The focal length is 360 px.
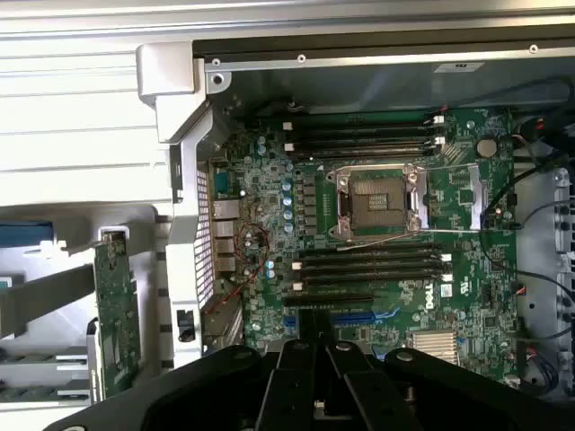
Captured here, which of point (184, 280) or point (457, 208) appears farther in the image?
point (457, 208)

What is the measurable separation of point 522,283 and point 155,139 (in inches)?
16.24

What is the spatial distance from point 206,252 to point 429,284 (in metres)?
0.227

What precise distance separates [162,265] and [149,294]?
3.3 centimetres

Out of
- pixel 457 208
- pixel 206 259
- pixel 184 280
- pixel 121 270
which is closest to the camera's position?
pixel 184 280

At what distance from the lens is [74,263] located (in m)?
0.372

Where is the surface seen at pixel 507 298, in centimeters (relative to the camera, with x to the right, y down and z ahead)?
(22.7, 8.1, 36.1)

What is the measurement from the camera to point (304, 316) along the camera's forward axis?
0.141 meters

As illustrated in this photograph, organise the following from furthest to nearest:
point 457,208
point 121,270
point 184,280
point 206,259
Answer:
point 457,208 → point 121,270 → point 206,259 → point 184,280

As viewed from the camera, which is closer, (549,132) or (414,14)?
(549,132)

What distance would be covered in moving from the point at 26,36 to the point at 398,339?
1.657 feet

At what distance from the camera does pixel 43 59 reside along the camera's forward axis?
372mm

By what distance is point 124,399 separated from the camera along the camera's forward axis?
81 mm

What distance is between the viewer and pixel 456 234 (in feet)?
1.184

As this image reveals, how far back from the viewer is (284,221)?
14.13 inches

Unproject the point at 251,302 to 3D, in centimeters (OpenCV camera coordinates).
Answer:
(-3.7, 8.5, 36.2)

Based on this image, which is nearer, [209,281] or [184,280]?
[184,280]

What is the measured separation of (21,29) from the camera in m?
0.370

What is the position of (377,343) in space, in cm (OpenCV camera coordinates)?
(9.4, 12.9, 36.5)

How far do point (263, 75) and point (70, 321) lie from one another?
33.1 centimetres

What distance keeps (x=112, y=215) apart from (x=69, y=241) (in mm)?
48

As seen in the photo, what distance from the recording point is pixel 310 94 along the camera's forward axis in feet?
0.930

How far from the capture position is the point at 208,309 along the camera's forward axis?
294mm
